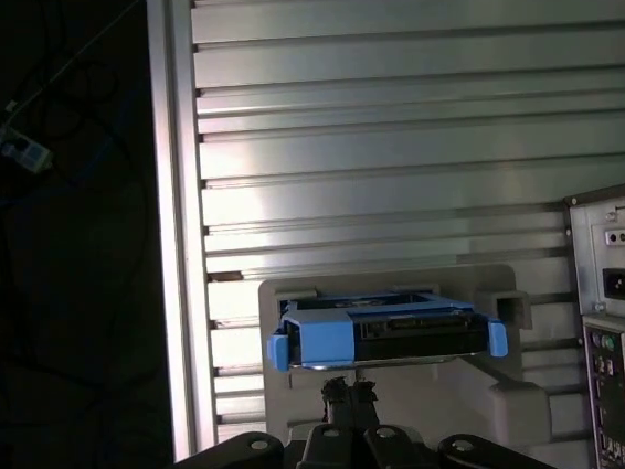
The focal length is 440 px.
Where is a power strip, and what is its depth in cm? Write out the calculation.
Pixel: (11, 144)
Edge pixels: (3, 155), (17, 131)
Size in the image = √((17 − 3)² + (155 − 131)²) = 28 px
Real size ≈ 7.3 cm
Distance = focal length × real size / size in the image = 440 × 7.3 / 28 = 114.7 cm
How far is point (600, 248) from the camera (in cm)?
35.5
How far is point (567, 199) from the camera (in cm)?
37.2
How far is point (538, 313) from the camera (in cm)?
37.5
